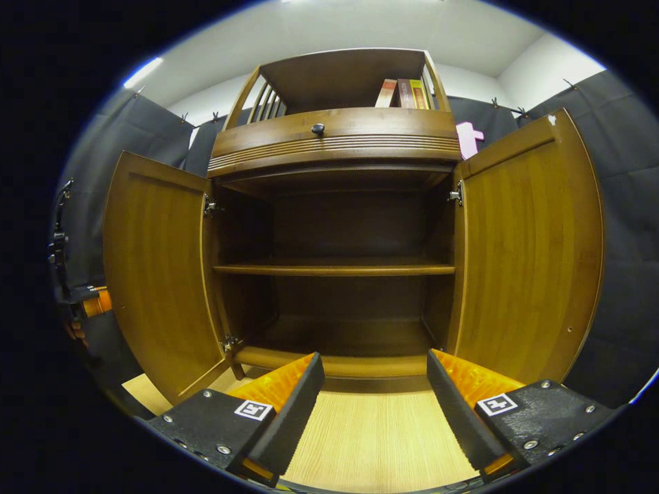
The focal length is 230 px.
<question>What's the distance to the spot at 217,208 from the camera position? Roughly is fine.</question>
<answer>Roughly 0.48 m.</answer>
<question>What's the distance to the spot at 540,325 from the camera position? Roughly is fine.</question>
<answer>Roughly 0.14 m.</answer>
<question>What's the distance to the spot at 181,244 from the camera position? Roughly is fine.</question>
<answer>Roughly 0.38 m.</answer>
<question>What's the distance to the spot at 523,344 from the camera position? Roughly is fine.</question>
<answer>Roughly 0.16 m.</answer>
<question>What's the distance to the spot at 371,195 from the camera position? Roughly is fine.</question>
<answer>Roughly 0.69 m.</answer>
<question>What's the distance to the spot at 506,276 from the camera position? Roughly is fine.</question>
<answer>Roughly 0.21 m.</answer>
